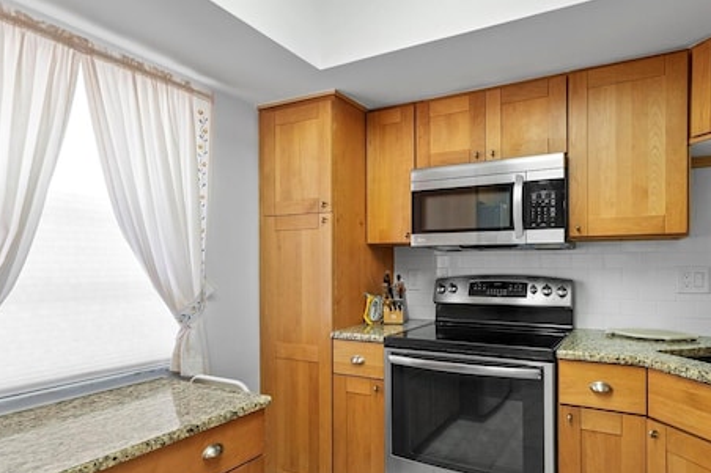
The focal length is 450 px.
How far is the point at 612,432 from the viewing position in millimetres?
1574

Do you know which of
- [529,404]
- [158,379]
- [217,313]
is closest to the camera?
[529,404]

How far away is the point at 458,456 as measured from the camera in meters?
1.90

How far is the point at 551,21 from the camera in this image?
1.64 meters

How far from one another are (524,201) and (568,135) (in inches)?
14.6

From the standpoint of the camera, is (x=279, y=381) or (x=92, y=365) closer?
(x=92, y=365)

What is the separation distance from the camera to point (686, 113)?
1770 millimetres

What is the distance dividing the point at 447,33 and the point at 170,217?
1426mm

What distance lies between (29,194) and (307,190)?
3.84 ft

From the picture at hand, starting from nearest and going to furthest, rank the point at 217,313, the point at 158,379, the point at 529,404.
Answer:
the point at 529,404, the point at 158,379, the point at 217,313

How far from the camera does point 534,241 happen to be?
6.57ft

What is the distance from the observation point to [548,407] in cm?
168

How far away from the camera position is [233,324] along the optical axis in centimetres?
250

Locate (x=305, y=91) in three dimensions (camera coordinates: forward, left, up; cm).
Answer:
(245, 24, 74)

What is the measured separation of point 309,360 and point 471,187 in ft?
4.08

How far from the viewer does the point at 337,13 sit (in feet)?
6.93

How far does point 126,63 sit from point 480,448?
222cm

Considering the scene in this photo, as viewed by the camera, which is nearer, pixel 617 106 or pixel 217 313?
pixel 617 106

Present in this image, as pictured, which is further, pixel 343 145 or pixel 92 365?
pixel 343 145

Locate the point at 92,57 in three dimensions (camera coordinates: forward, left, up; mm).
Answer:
(1951, 1009, 688)

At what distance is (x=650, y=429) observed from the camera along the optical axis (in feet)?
4.90

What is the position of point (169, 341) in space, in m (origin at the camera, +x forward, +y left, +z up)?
(2.18, 0.86, -0.50)

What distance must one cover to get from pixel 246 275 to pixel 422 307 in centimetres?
104
